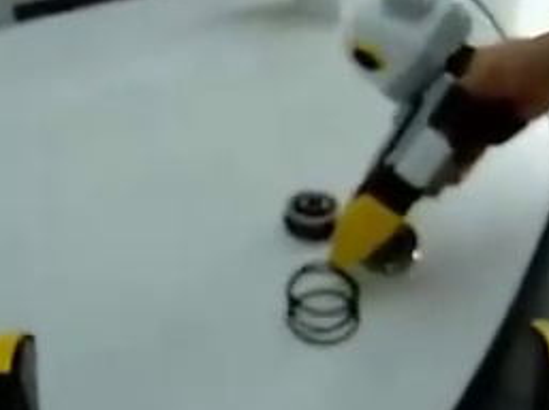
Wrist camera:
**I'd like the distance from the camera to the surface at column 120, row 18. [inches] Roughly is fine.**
38 in

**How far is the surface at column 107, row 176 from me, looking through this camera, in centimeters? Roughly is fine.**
40 cm

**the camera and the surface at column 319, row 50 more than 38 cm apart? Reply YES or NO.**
YES

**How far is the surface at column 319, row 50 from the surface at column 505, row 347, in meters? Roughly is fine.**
0.59 m

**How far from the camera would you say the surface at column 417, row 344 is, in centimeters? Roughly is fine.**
25 cm

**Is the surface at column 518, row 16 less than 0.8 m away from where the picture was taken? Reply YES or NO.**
NO

